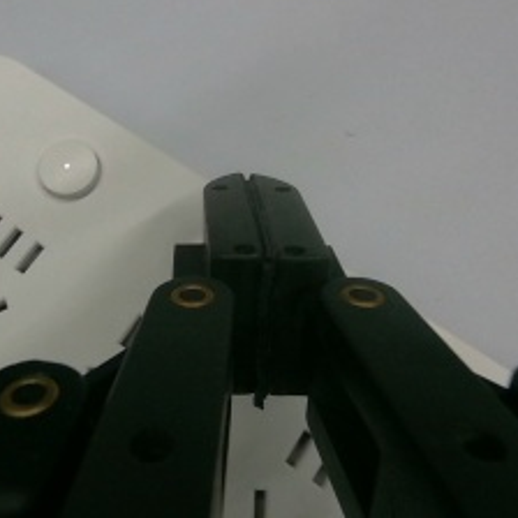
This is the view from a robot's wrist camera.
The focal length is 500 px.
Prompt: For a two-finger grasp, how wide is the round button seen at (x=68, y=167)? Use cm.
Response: Roughly 1.5cm.

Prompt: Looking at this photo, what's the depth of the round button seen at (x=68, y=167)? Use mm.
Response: Estimated at 119mm.

